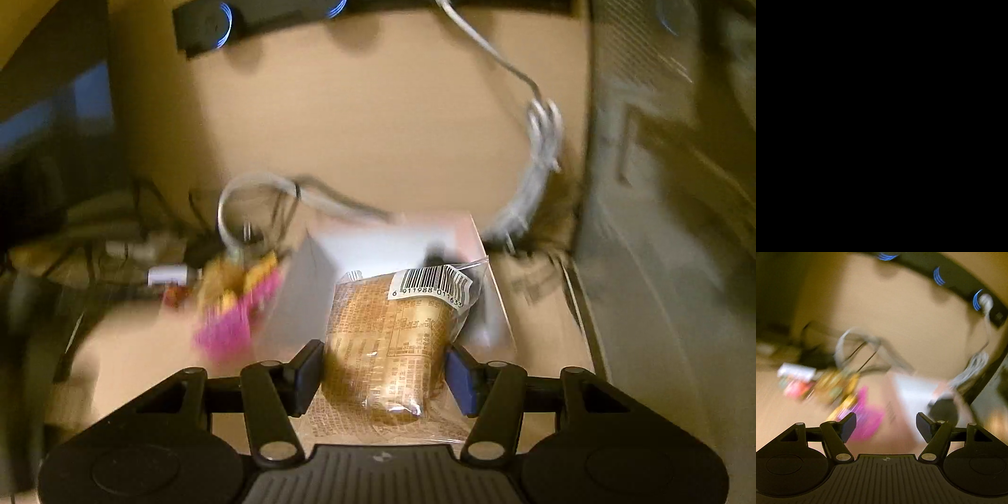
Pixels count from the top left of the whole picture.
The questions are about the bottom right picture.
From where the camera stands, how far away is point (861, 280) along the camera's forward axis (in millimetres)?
287

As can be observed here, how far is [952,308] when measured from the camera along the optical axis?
12.87 inches

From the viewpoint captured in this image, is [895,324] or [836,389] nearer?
[836,389]

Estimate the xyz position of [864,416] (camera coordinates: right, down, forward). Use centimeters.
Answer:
(-3.1, 6.9, 25.6)

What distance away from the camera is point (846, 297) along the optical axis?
0.309m

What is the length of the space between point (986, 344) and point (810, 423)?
0.522 meters

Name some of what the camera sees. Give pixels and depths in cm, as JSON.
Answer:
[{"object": "dark round blob", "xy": [943, 409], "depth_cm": 30.8}]

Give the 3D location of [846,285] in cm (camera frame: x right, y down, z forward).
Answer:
(-8.4, -22.0, 29.1)

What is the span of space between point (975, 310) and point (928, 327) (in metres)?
0.159

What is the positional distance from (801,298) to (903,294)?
25.7 centimetres

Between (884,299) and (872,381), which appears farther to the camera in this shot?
(872,381)

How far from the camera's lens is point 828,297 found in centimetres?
30.4

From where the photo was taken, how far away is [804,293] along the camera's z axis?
0.287 meters

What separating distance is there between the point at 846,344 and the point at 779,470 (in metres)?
0.365

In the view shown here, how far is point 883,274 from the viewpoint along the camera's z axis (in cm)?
28.1

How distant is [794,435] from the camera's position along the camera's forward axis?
79 millimetres

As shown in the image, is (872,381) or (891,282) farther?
(872,381)

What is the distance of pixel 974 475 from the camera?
4.1 cm
